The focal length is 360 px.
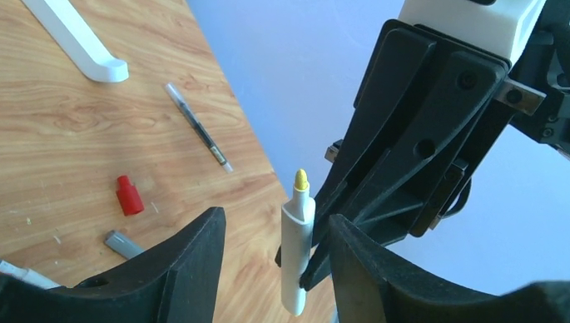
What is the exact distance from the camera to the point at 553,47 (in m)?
0.215

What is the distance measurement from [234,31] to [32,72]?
1.668 feet

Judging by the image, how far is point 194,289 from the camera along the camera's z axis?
95 millimetres

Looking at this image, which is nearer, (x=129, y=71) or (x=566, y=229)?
(x=129, y=71)

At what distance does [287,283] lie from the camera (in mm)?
162

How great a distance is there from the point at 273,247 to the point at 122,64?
1.014 ft

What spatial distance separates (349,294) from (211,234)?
0.157 ft

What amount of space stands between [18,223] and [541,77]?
12.97 inches

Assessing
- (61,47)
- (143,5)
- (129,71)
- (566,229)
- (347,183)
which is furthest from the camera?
(566,229)

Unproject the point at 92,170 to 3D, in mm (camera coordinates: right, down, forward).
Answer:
(-156, 7, 287)

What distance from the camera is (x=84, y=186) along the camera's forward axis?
0.271m

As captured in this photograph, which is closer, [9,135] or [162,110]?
[9,135]

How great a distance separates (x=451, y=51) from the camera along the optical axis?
6.32 inches

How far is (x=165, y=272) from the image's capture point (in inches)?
3.16

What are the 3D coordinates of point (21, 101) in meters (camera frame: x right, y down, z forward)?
(-0.193, -0.044, 0.257)

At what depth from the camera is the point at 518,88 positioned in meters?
0.159

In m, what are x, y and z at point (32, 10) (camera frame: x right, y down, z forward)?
(-0.220, -0.131, 0.310)

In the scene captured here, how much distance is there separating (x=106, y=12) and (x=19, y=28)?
14.4 cm

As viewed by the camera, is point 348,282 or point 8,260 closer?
point 348,282

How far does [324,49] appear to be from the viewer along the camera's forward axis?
696 mm

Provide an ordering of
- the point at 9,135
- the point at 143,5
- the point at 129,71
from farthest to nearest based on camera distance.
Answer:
the point at 143,5 → the point at 129,71 → the point at 9,135

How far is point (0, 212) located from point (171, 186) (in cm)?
17.0

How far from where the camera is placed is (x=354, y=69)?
68.5cm
